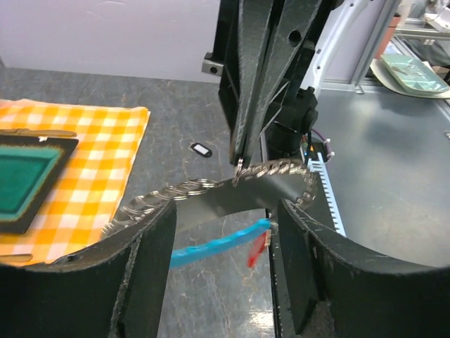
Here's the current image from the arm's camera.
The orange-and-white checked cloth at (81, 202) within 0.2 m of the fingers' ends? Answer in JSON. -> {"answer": false}
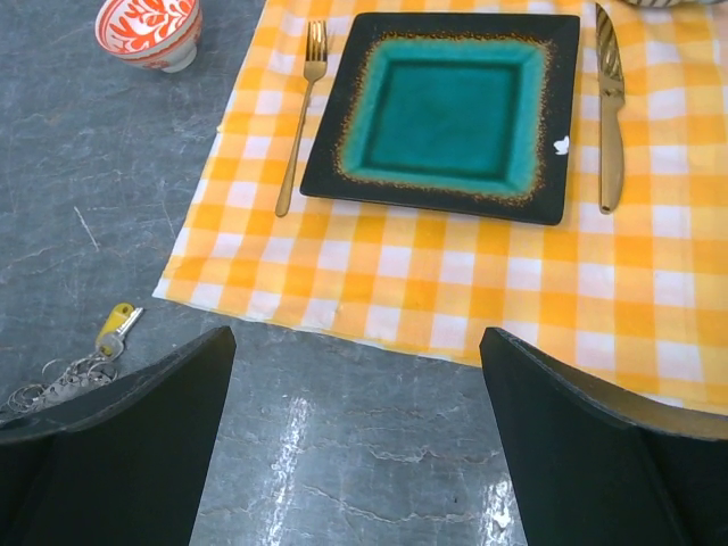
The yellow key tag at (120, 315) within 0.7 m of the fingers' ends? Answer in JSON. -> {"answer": true}
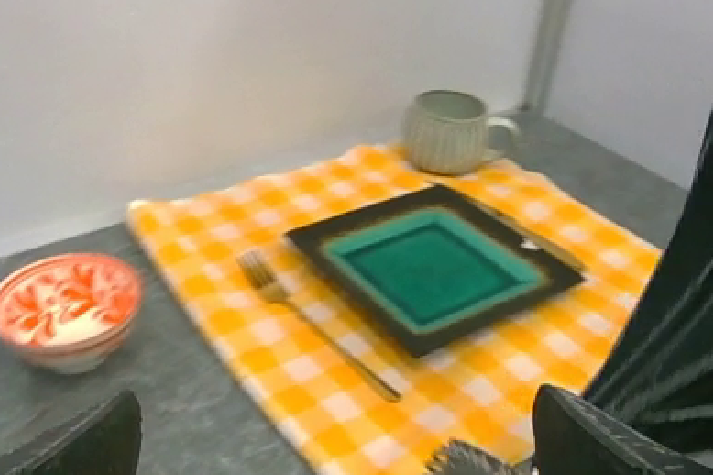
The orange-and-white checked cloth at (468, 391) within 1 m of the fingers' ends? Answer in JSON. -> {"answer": true}
